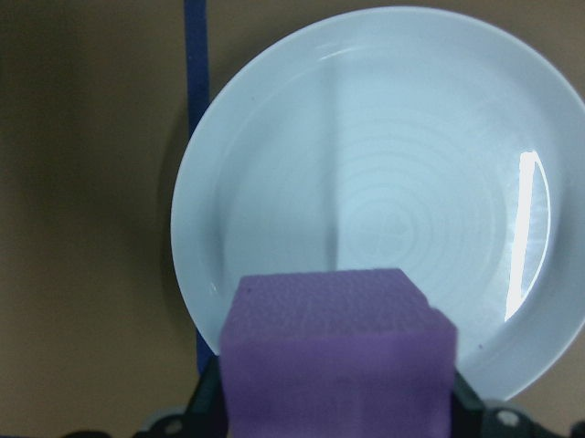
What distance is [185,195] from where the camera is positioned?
0.21 m

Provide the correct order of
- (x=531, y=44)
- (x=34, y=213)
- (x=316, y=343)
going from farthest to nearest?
(x=34, y=213)
(x=531, y=44)
(x=316, y=343)

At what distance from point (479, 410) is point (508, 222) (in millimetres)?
122

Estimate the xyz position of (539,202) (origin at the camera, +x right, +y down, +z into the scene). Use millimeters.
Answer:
(125, -8, 216)

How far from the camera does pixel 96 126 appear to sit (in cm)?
21.9

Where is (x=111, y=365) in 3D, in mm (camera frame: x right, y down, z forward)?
(-107, 85, 245)

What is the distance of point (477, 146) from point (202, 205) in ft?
0.47

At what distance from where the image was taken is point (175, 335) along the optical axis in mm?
240

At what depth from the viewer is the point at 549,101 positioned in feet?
0.64

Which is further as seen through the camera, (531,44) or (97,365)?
(97,365)

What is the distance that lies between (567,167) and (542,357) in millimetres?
101

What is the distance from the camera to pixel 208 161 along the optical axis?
21.4 cm

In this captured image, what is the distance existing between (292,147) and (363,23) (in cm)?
6.6

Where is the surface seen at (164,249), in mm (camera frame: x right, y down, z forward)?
(-72, 17, 231)

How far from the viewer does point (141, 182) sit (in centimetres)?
22.3

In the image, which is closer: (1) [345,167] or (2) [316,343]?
(2) [316,343]

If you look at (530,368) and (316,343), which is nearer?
(316,343)

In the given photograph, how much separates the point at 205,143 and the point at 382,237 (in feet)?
0.34

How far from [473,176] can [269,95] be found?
111 millimetres

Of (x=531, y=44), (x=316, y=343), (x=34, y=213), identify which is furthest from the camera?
(x=34, y=213)

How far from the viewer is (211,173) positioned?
216 millimetres

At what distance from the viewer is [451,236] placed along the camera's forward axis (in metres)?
0.22

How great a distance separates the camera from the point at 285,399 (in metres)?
0.13
